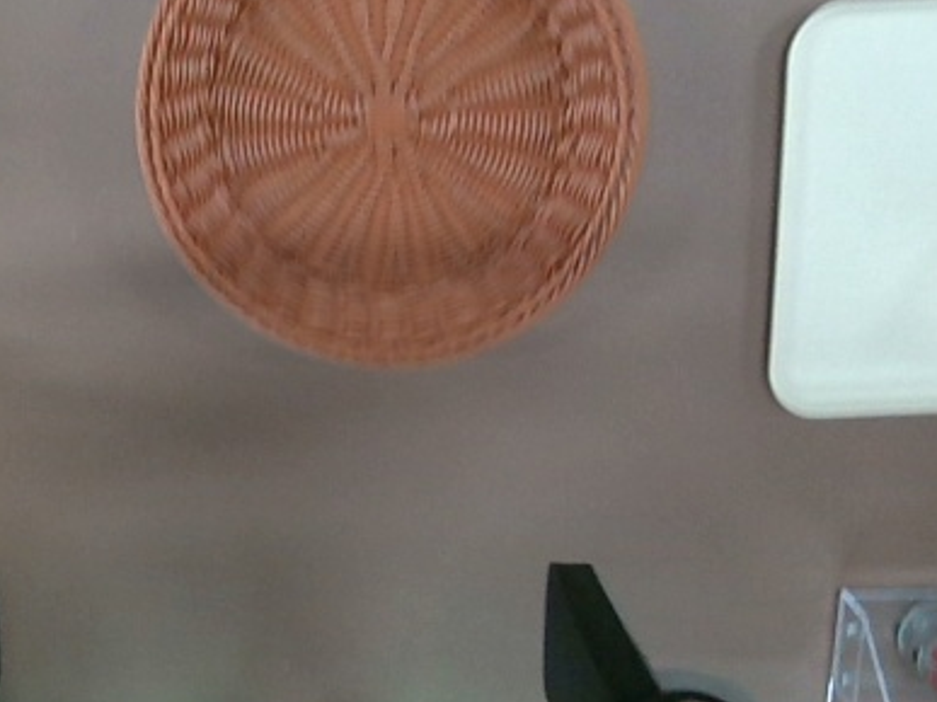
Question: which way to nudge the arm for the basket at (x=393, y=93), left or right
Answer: right

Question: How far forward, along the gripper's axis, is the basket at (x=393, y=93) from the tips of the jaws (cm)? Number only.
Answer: 43.3

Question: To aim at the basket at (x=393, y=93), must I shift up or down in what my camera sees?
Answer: up

